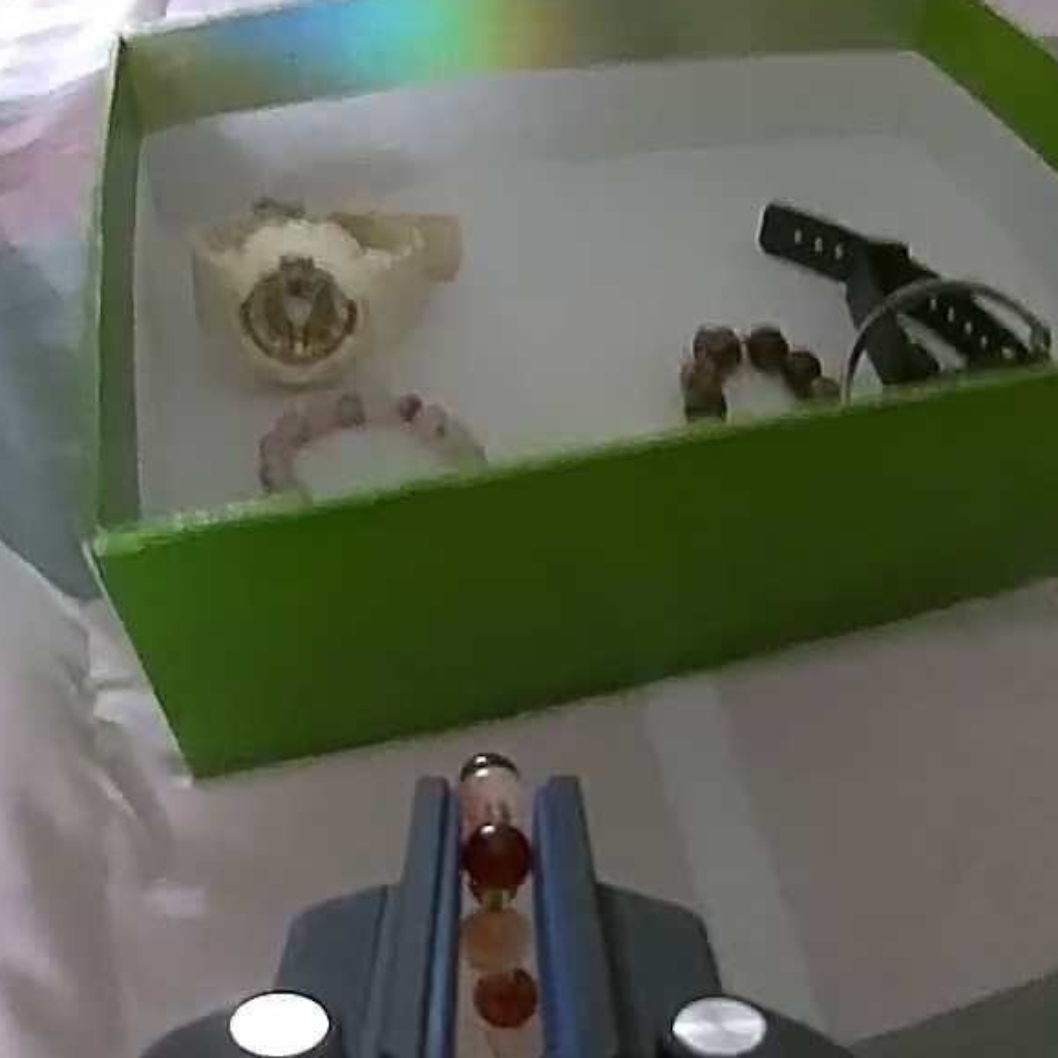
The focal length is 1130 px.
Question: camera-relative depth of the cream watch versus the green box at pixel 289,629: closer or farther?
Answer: farther

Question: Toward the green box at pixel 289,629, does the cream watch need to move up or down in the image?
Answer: down

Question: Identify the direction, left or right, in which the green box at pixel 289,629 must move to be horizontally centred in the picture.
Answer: right

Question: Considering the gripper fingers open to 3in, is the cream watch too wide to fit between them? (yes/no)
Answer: No

